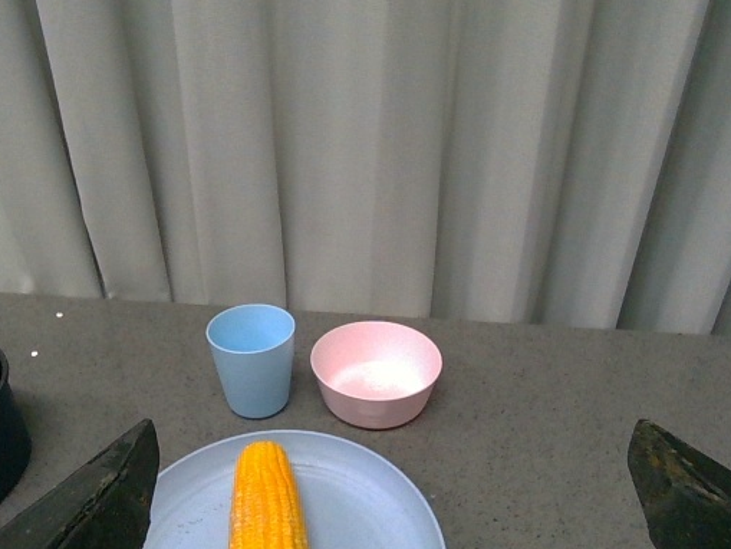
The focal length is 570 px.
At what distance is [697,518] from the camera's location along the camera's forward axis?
3.27 inches

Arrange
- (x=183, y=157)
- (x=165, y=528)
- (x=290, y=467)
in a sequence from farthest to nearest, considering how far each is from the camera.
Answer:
(x=183, y=157) > (x=290, y=467) > (x=165, y=528)

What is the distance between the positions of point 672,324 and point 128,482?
0.70 metres

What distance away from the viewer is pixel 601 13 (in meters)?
0.55

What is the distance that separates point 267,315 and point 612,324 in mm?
398

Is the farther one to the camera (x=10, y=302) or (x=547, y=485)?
(x=10, y=302)

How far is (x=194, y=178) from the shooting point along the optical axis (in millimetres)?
588

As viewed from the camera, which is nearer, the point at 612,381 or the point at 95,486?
the point at 95,486

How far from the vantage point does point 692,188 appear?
1.988ft

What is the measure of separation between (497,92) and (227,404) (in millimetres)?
392

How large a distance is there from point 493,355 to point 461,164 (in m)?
0.20

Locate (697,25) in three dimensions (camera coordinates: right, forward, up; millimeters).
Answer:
(286, 518, 215)

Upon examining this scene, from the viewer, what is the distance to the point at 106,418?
19.71 inches

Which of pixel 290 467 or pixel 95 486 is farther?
pixel 290 467

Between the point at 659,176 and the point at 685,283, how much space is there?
123mm

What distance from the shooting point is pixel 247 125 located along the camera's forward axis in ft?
1.85

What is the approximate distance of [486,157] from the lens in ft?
1.96

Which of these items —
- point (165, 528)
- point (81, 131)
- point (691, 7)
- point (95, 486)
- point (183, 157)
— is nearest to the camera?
point (95, 486)

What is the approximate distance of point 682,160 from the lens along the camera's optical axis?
60.3cm

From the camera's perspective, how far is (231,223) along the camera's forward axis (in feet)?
2.02

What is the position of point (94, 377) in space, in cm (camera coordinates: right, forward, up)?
(-27.1, 55.1, -10.3)

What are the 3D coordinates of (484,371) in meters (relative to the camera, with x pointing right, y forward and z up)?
(0.119, 0.577, -0.098)

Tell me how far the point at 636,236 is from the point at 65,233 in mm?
629
